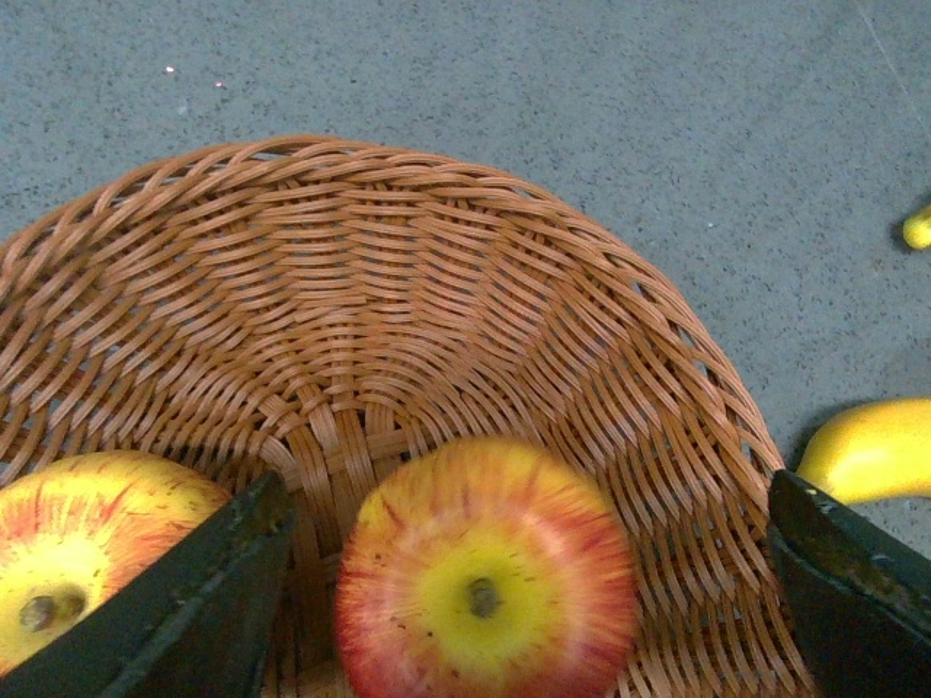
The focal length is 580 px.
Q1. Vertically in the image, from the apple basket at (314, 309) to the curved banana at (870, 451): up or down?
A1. down

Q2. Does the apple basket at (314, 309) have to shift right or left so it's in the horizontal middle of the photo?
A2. right

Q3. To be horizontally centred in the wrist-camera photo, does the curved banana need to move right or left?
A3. left

